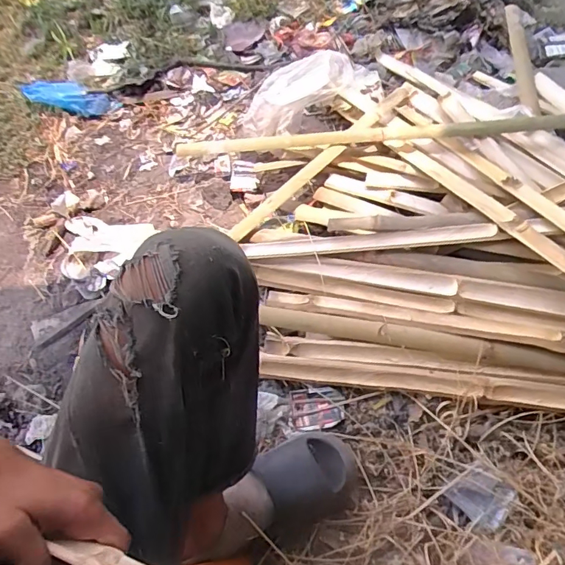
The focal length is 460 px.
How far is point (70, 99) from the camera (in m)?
1.239
